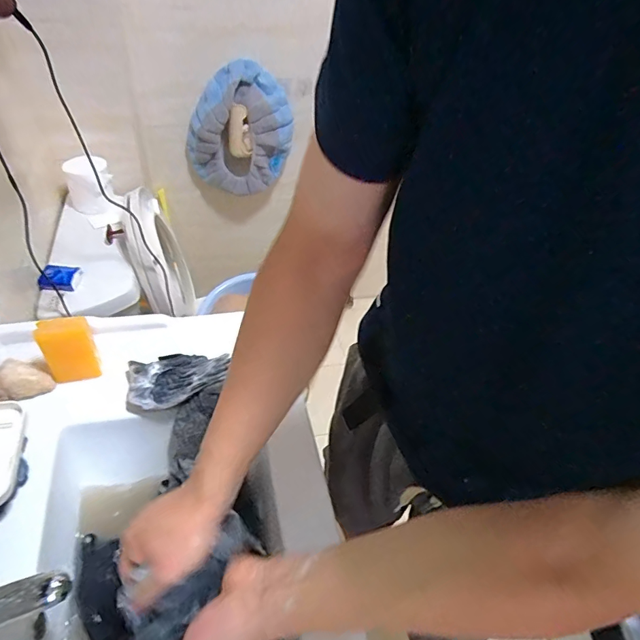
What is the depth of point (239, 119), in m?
1.28
